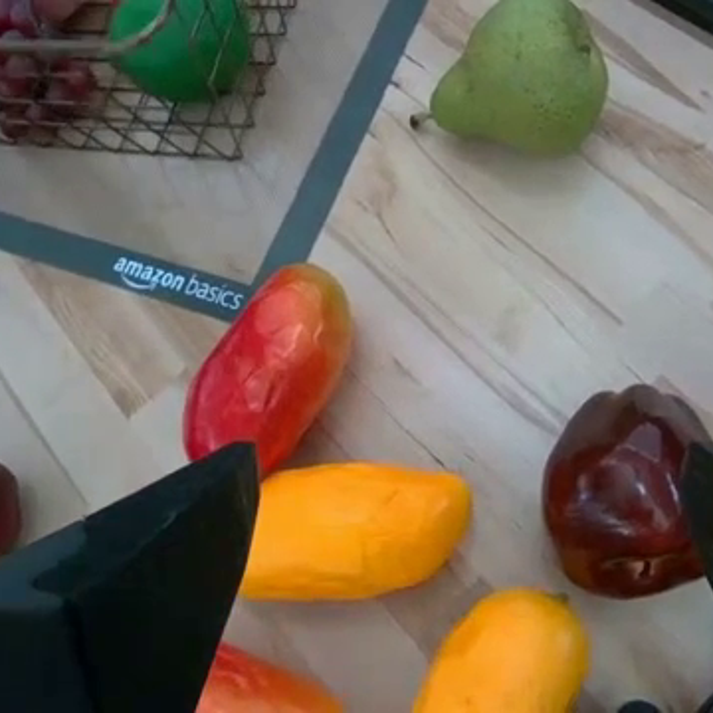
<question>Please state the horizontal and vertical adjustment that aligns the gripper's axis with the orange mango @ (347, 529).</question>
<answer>left by 0.038 metres; down by 0.104 metres</answer>
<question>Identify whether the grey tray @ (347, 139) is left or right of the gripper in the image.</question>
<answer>left</answer>
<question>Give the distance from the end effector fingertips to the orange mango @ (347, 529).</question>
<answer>0.172 metres</answer>
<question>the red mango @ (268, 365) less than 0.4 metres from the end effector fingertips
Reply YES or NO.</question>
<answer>YES</answer>
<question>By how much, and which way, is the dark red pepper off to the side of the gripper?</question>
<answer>right by 0.067 metres</answer>
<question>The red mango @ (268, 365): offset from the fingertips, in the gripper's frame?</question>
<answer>left by 0.077 metres; down by 0.050 metres; forward by 0.179 metres</answer>
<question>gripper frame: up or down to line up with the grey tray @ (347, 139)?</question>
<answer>up</answer>
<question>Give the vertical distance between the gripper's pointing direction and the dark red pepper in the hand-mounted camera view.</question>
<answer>down by 0.075 metres</answer>
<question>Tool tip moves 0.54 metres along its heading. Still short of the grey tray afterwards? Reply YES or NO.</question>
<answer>NO</answer>
